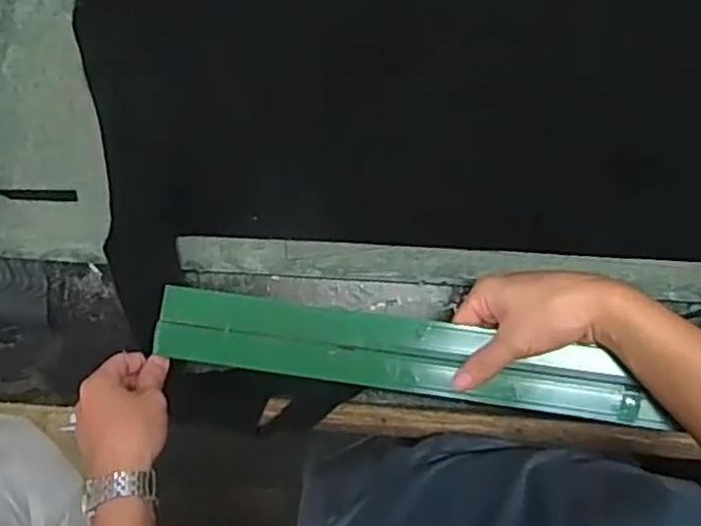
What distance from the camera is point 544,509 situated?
360 mm

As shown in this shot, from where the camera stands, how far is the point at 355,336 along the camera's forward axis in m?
0.593

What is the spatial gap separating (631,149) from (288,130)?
319mm

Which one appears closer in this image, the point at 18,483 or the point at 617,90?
the point at 617,90

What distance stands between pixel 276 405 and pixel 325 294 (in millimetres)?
113

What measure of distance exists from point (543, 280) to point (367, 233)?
6.86 inches

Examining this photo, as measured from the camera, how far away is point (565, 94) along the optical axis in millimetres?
655

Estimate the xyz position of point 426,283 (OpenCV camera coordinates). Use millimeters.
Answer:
(72, 20, 653)

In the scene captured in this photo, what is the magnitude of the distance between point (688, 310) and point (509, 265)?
184mm

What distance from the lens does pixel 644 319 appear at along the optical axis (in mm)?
499

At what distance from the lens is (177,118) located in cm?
65.0

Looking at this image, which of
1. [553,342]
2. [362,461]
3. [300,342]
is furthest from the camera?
[362,461]

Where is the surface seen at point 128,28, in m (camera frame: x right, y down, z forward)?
(-0.207, -0.218, 0.650)

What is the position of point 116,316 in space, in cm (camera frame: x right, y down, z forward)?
(-22.6, 5.1, 66.9)

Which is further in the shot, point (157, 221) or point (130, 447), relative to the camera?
point (157, 221)

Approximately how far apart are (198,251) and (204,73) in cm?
16.7

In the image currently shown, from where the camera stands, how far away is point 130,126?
0.649 metres

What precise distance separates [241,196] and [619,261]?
355 mm

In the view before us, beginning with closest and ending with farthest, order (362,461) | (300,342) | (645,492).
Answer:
1. (645,492)
2. (300,342)
3. (362,461)

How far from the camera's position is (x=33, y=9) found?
2.145 ft

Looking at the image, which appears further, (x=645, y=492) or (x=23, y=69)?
(x=23, y=69)

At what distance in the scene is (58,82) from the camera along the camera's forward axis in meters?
0.653

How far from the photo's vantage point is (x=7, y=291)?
2.154 ft
